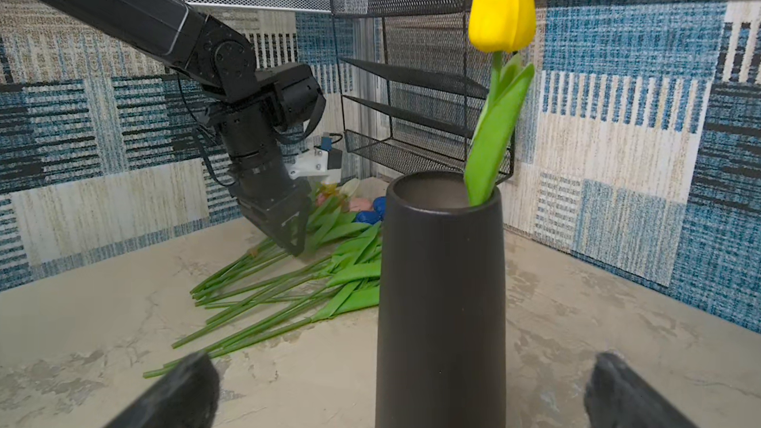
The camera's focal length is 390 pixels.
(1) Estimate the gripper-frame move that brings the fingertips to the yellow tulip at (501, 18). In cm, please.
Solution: right: 5.0 centimetres, then up: 6.0 centimetres, then forward: 13.0 centimetres
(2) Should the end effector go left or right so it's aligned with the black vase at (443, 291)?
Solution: right
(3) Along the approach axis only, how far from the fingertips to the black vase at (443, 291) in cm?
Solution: ~10.1 centimetres
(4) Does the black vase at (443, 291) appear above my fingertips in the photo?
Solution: yes
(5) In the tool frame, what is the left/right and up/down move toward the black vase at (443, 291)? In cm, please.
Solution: right: 2.6 centimetres, then down: 7.2 centimetres
